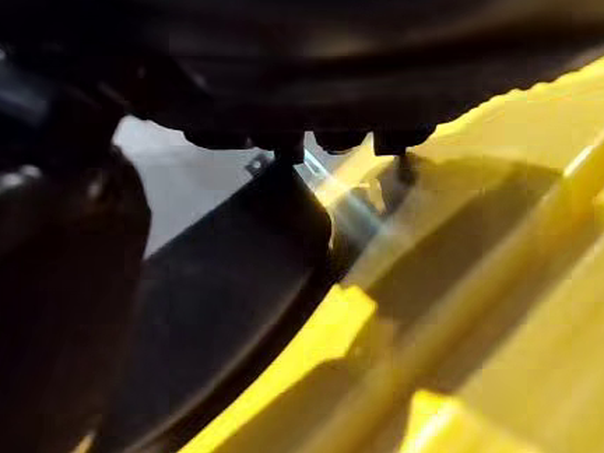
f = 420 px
**Depth check: which is nearer the camera, the surface at (92, 214) or the surface at (216, 425)? Answer in a sentence.**
I'd say the surface at (92, 214).

**Estimate how far from the lens the surface at (499, 202) is. Roughly is fine. Answer in a sentence.**
It's 83 mm away.

**From the camera's point of view, is the surface at (200, 311) more than 210 mm away?**
no

**Let me know the depth of the surface at (308, 320). Roughly is fine. Answer in a sentence.**
I'd say 97 mm.

